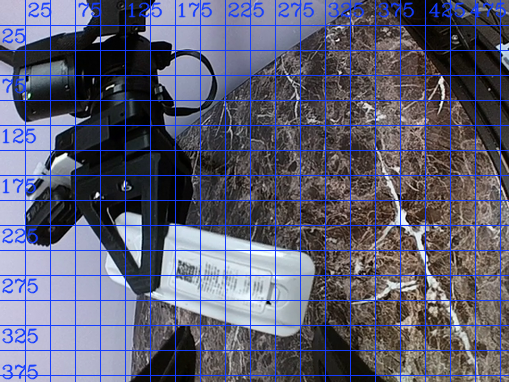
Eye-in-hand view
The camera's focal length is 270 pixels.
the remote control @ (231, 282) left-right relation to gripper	Left
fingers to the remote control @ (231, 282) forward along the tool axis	4.5cm
